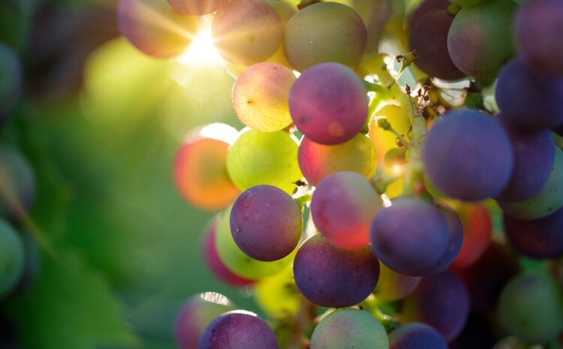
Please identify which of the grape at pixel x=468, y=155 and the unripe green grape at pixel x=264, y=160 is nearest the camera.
Looks like the grape.
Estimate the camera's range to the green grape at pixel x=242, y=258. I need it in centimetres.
It's roughly 20.2 centimetres from the lens.
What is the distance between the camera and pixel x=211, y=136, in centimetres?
Close to 20.5 centimetres.
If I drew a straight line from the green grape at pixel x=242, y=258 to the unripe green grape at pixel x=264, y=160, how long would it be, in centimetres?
~2.6 centimetres
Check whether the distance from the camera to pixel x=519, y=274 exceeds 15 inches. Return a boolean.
False
